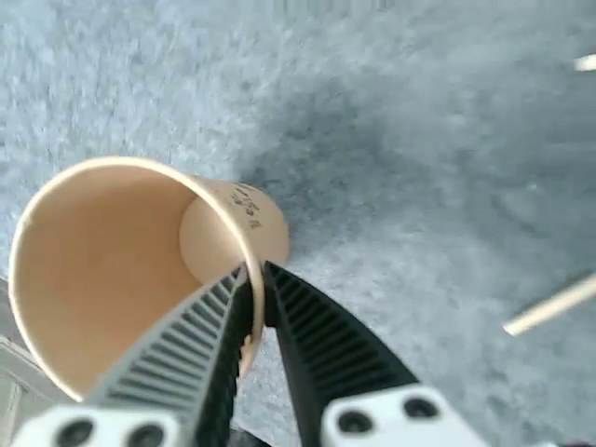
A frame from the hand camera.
Straight-line distance, the paper cup located at column 113, row 270 to pixel column 447, row 385: 15.5 cm.
The camera sees pixel column 551, row 176 at a depth of 16.8 cm.
Pixel column 447, row 385 and pixel column 589, row 165 differ in depth, and the closer of them is pixel column 589, row 165.
Measured from the camera, the paper cup located at column 113, row 270 is 16.9 cm away.
The depth of pixel column 560, row 267 is 17.3 cm.
Along the camera's viewing axis, pixel column 355, row 138 is 18.4 cm out.
